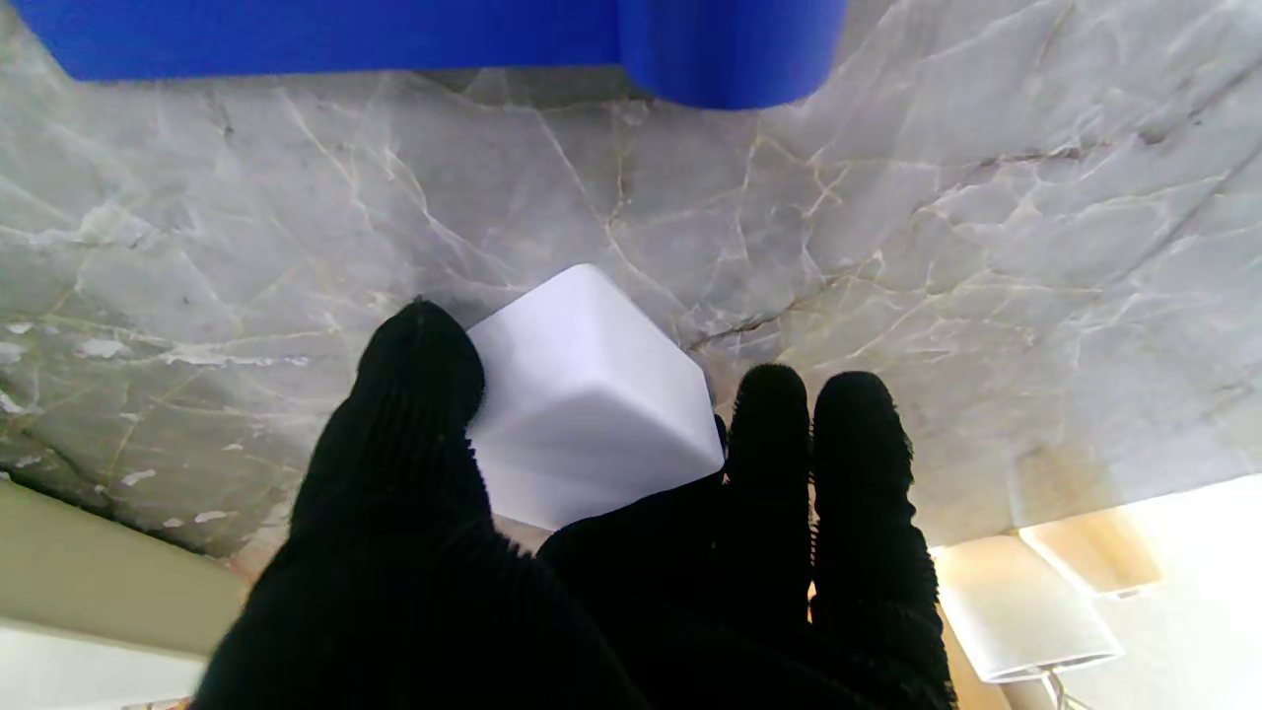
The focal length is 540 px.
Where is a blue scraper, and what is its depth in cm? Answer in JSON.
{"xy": [414, 35], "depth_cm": 6.9}
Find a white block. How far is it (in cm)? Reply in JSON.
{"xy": [593, 403], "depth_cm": 10.0}
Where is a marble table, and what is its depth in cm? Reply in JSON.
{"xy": [937, 228], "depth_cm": 11.9}
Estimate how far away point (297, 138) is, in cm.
8.5
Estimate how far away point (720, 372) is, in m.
0.153
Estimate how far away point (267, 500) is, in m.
0.183
